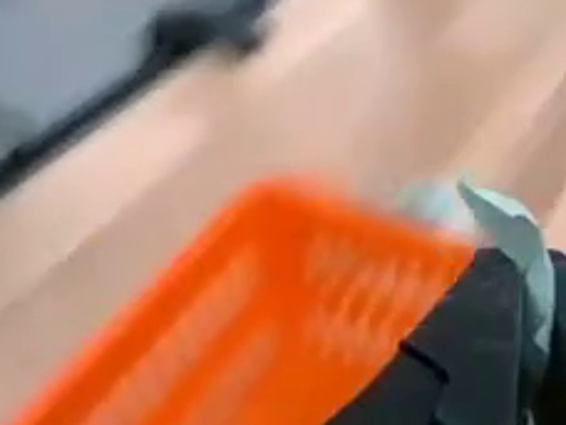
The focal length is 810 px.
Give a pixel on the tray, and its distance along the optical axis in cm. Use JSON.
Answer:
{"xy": [239, 344], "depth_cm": 22.8}

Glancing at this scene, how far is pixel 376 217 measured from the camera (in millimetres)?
211

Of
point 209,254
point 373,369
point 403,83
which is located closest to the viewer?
point 209,254

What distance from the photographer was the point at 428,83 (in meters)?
0.358

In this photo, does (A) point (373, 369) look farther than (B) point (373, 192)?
No

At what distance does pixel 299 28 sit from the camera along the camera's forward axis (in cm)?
40.4

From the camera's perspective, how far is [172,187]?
32.0 cm

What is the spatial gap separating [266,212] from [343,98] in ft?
0.476

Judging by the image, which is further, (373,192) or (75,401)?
(373,192)

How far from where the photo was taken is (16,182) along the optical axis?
331 mm

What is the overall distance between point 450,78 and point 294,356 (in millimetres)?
172

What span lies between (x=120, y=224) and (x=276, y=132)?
74 millimetres

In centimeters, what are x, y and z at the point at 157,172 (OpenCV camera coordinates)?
(-4.7, -1.6, 32.8)

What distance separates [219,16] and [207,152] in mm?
101

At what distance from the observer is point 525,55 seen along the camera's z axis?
0.370m

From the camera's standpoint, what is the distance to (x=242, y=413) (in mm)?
234

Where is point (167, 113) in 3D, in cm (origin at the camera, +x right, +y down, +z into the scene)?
(-4.8, -4.3, 35.8)

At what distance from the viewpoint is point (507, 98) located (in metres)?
0.345
